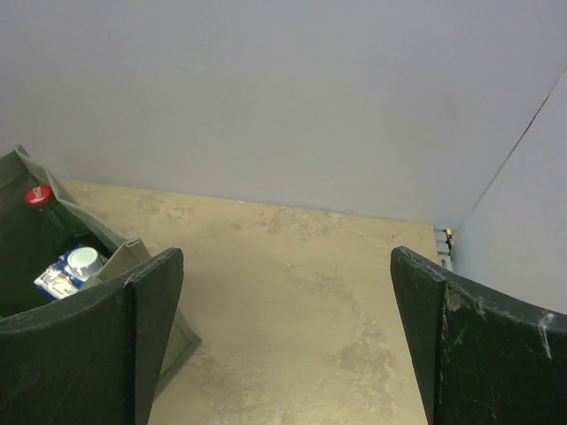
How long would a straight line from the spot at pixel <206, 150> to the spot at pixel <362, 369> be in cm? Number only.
47.1
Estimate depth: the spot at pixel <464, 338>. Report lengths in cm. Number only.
8.8
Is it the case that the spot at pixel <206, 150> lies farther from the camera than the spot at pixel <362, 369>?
yes
